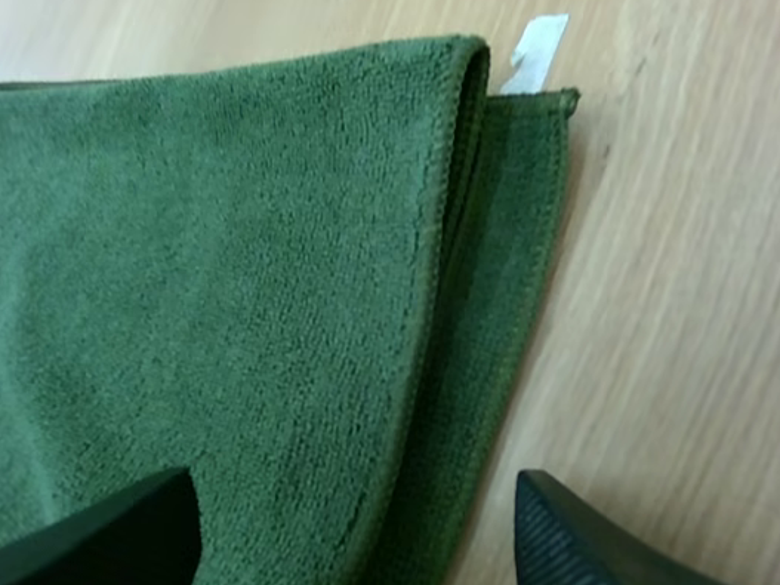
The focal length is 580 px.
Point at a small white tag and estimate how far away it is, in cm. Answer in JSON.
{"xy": [533, 52], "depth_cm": 15.4}
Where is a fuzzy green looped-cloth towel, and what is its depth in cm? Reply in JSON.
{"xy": [261, 277], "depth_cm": 16.2}
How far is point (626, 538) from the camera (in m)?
0.08
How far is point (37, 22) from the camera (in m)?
0.34
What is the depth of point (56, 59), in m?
0.31
